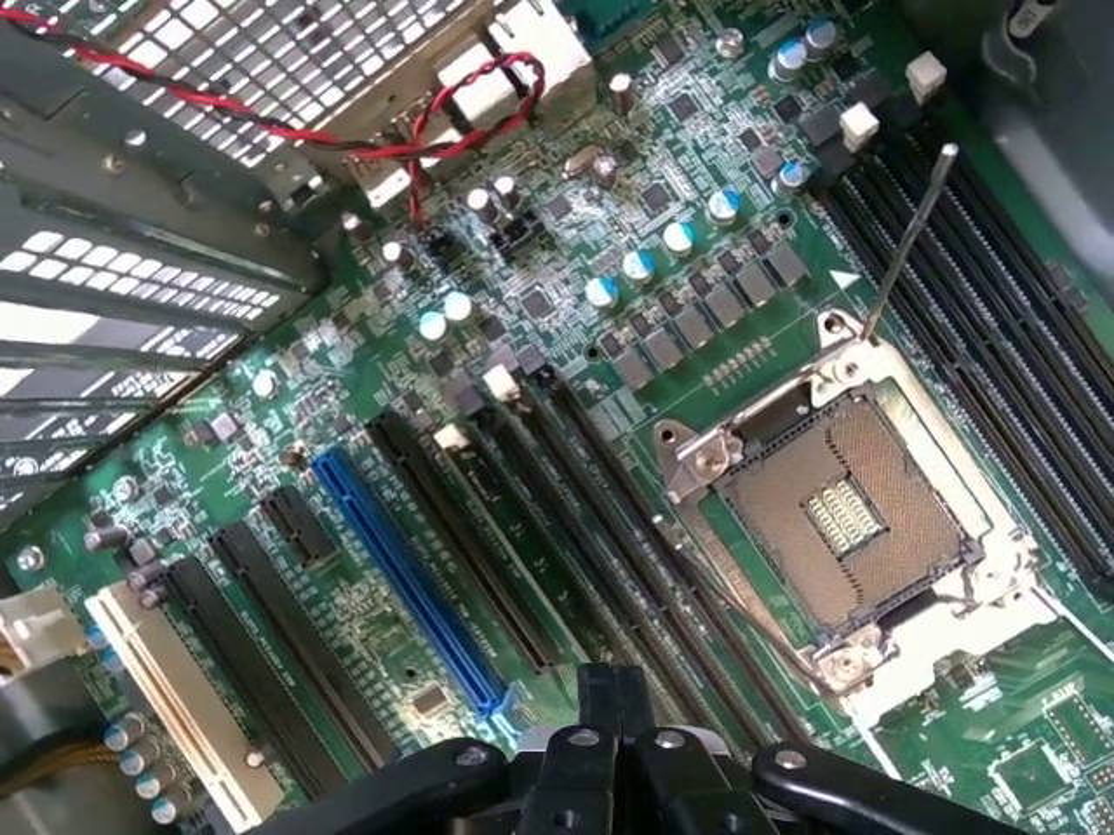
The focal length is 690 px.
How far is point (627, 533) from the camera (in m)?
0.202
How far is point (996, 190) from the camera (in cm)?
18.9
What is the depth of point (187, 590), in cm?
20.7
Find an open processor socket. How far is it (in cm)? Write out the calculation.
Location: (852, 512)
Endpoints: (778, 574), (963, 445)
Span in pixels = sqrt((963 - 778)**2 + (574 - 445)**2) = 226 px
Actual span ~ 6.4 cm
Depth = focal length * actual span / span in pixels = 690 * 6.4 / 226 = 19.5 cm
